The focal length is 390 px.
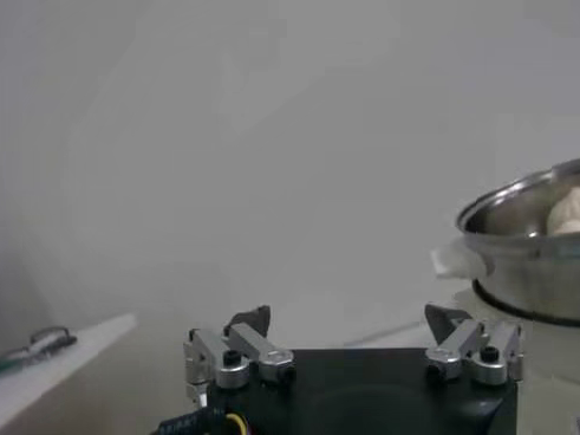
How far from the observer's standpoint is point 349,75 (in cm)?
64.5

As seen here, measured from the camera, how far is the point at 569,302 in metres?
0.263

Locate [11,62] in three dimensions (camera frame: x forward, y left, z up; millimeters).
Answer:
(743, 495, 277)

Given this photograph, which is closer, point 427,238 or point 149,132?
point 427,238

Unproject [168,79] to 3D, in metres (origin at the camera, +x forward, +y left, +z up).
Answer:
(0.698, 0.209, 0.239)

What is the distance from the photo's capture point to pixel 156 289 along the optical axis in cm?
75.7

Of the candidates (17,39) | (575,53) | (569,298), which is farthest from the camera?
(17,39)

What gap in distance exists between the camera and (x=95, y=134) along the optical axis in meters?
0.734

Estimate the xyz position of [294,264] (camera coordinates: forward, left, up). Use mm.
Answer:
(707, -10, -84)

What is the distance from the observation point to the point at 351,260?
69.0 cm

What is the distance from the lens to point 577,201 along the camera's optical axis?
1.307 ft

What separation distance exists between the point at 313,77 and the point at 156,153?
0.309 m

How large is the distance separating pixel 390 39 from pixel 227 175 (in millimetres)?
359

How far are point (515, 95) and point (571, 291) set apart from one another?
463 millimetres

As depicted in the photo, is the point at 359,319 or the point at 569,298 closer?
the point at 569,298

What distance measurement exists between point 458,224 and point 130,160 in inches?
22.98

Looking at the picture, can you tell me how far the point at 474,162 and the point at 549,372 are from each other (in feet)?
1.346

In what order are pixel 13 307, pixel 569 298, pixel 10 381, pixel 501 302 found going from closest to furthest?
pixel 569 298 < pixel 501 302 < pixel 10 381 < pixel 13 307

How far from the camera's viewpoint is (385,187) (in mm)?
662

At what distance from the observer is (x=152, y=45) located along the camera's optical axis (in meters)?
0.694

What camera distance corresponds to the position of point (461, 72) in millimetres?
615

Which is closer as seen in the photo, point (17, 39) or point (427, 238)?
point (427, 238)

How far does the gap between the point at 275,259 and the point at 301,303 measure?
94 millimetres
